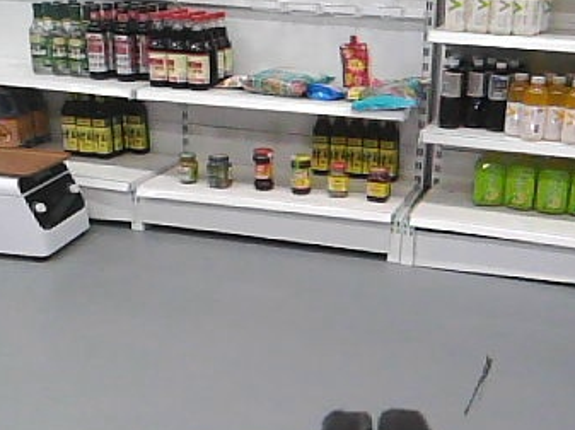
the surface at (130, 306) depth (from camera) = 2.343 m.
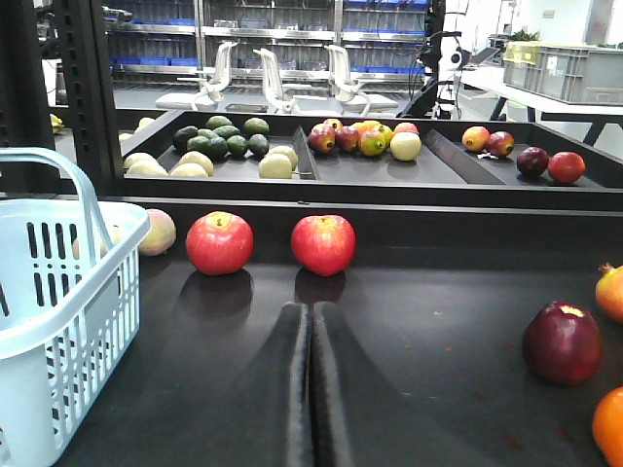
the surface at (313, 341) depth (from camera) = 0.098 m.
